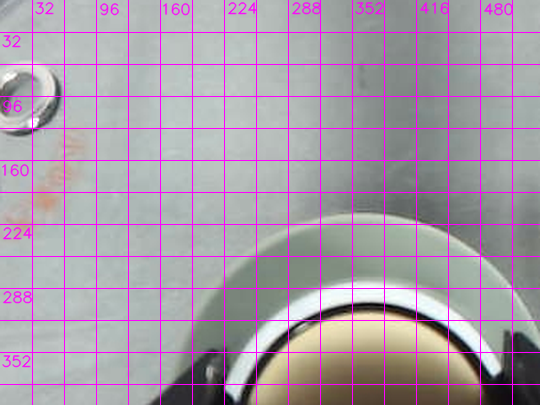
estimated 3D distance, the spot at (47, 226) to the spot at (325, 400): 35.7 centimeters
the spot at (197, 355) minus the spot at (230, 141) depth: -30.4 centimeters
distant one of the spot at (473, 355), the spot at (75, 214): the spot at (75, 214)
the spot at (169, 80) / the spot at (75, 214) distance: 9.4 centimeters
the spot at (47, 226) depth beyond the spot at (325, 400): 33.1 centimeters
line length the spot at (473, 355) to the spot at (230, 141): 33.9 centimeters
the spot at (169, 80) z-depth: 44.9 centimeters
